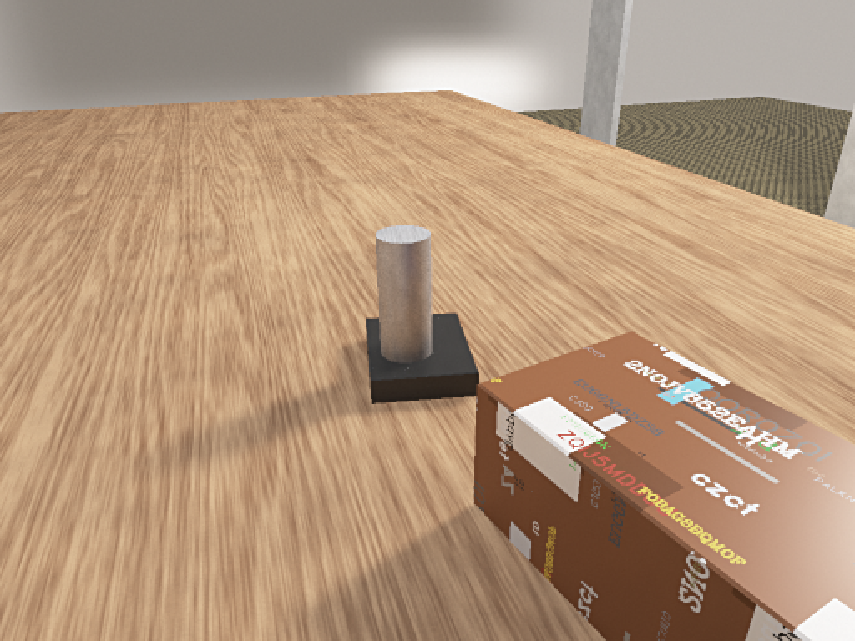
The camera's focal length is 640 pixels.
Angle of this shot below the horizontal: 26°
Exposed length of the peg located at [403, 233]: 6 cm
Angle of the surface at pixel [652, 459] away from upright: 90°
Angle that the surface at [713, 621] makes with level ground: 90°
